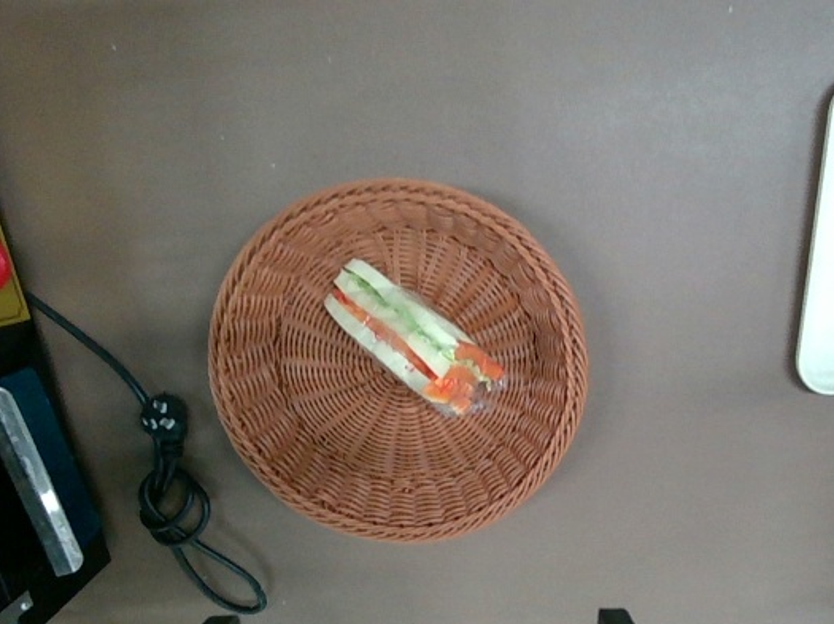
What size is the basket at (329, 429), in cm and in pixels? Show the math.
Real size: about 27.9 cm
Edges: (210, 360), (586, 360)
Size in the image = 586 - 210 = 376 px
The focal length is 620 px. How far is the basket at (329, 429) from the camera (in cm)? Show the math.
Depth = focal length * real size / size in the image = 620 * 27.9 / 376 = 46.0 cm
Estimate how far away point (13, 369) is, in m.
0.445
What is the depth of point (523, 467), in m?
0.495
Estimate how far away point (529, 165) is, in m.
0.458
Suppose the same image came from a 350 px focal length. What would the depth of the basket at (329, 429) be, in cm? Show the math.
Depth = focal length * real size / size in the image = 350 * 27.9 / 376 = 26.0 cm
